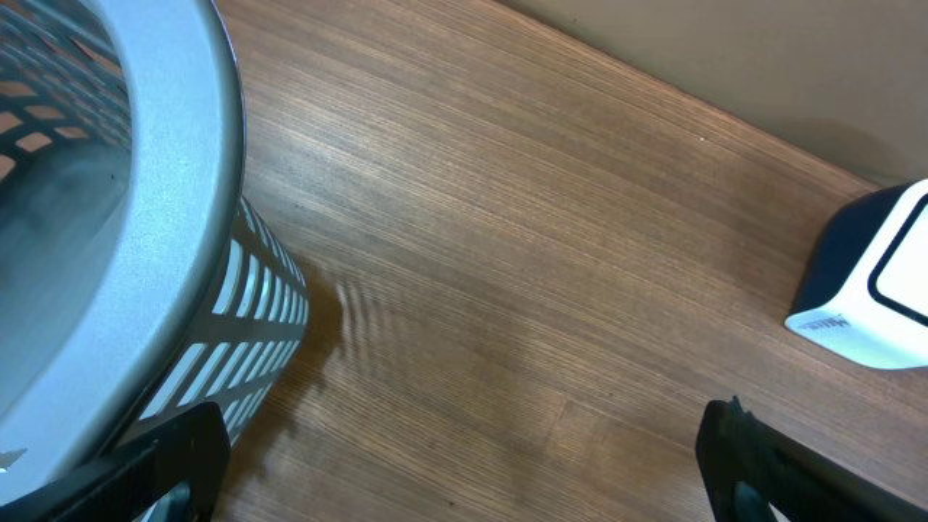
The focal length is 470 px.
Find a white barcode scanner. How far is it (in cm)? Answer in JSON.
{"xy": [859, 312], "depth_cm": 32.1}
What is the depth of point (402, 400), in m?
0.351
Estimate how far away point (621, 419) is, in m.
0.357
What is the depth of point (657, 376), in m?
0.365
